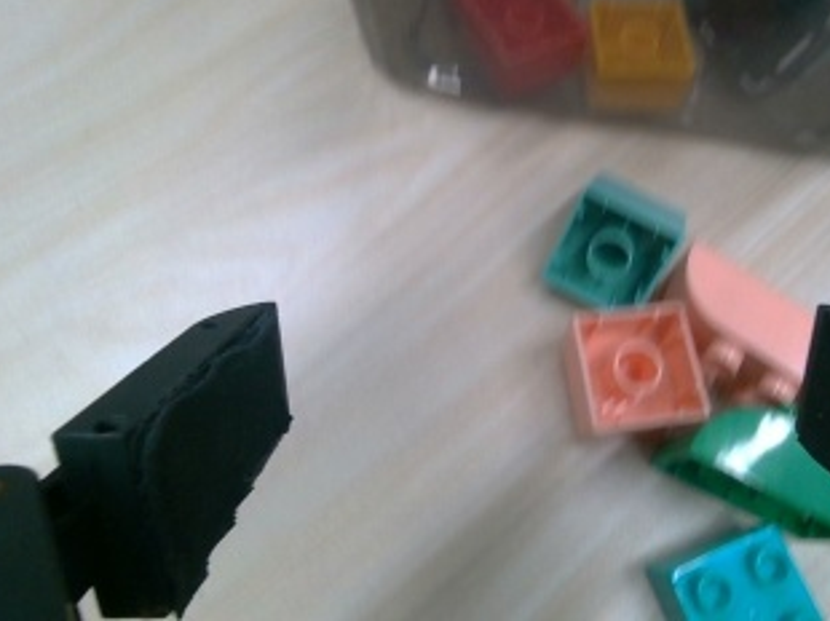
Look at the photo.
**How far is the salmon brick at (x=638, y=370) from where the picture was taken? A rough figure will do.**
6 inches

